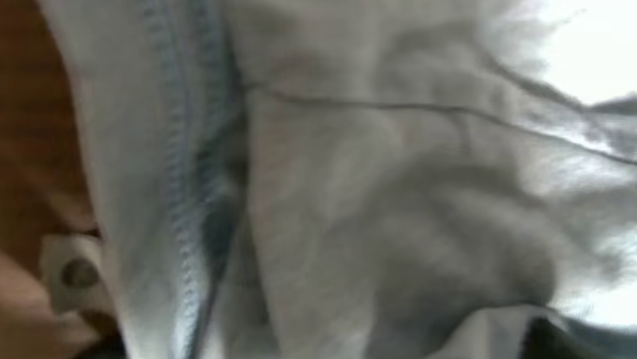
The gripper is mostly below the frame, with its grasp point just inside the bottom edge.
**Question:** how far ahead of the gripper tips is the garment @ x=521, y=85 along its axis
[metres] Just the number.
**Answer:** 0.025

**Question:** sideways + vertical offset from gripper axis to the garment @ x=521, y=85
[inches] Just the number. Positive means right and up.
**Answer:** [1.5, 1.8]

